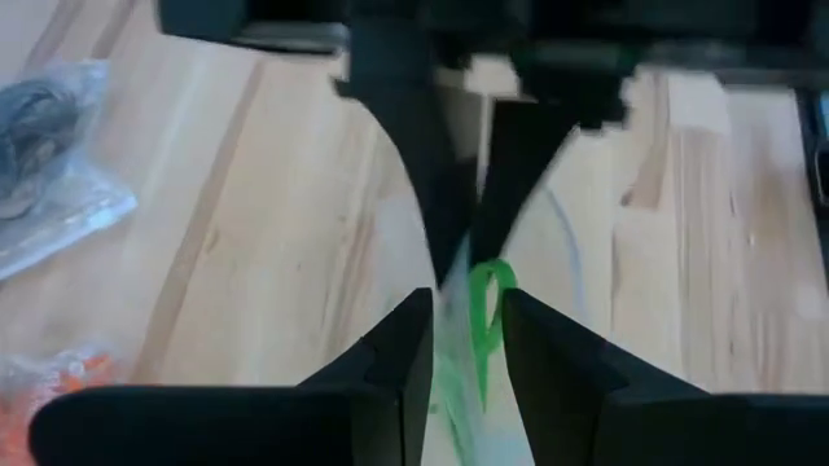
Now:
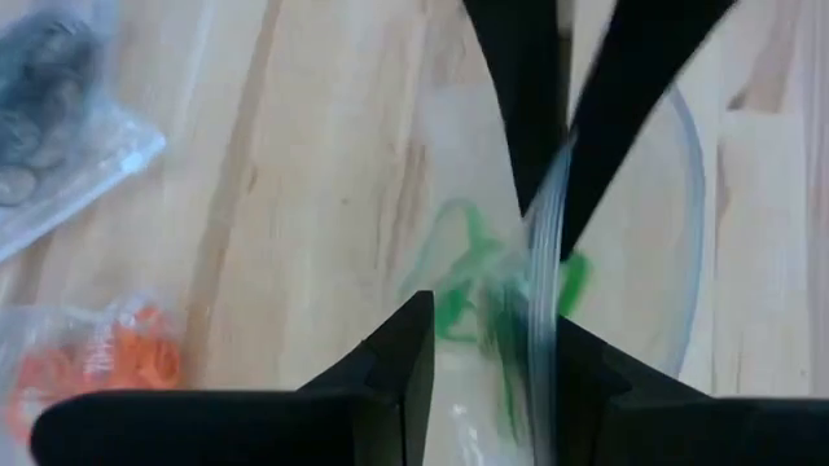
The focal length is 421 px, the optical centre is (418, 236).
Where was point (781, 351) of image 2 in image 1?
hidden
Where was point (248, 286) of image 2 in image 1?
[200, 340]
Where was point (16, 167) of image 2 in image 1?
out of view
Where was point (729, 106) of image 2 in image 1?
[621, 202]
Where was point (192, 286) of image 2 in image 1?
[144, 338]
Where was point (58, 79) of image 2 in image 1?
[38, 138]
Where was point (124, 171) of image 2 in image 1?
[91, 227]
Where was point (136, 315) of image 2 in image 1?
[86, 363]
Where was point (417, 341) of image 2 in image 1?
on the gripper
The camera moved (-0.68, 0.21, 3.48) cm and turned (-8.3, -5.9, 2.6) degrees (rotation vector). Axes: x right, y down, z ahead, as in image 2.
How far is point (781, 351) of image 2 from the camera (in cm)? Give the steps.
In image 1: hidden, so can't triangulate
Estimated depth ≈ 20.7 cm
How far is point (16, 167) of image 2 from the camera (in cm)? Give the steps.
In image 1: out of view, so can't triangulate
Estimated depth ≈ 25.4 cm
